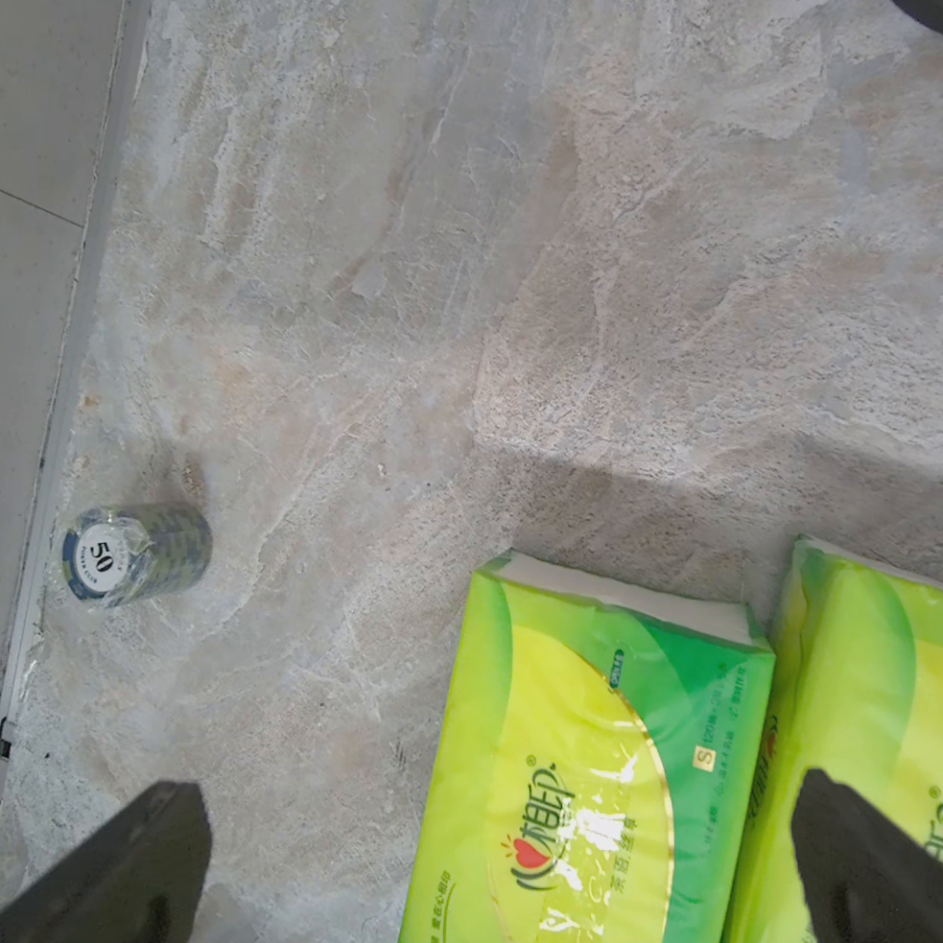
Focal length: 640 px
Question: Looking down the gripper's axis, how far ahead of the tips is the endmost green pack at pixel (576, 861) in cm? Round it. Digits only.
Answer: 5

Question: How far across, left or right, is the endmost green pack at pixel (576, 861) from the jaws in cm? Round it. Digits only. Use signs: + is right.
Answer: +2

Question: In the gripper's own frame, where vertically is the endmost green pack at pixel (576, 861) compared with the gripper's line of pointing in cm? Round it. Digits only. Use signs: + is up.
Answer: -10

